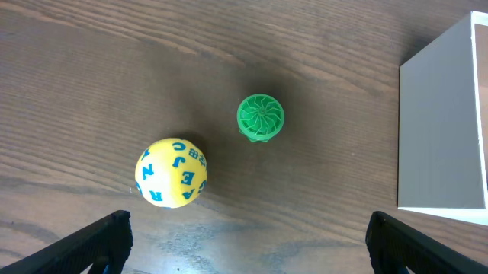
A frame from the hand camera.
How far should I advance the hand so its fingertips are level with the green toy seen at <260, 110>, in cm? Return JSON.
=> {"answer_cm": 18.2}
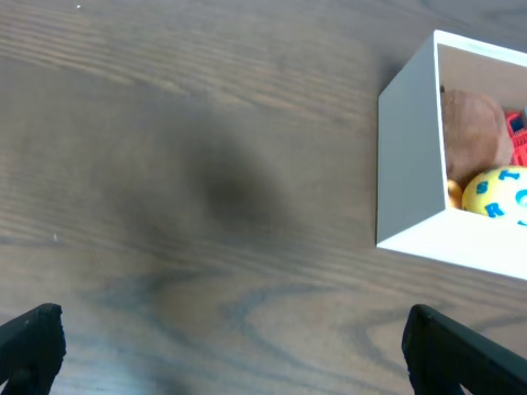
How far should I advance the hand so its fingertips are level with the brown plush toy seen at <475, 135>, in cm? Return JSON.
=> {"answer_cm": 23.4}
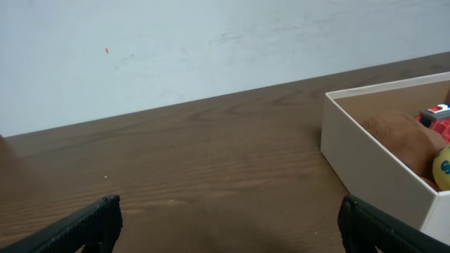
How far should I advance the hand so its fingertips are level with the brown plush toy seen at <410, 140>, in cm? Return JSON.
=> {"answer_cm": 13.9}
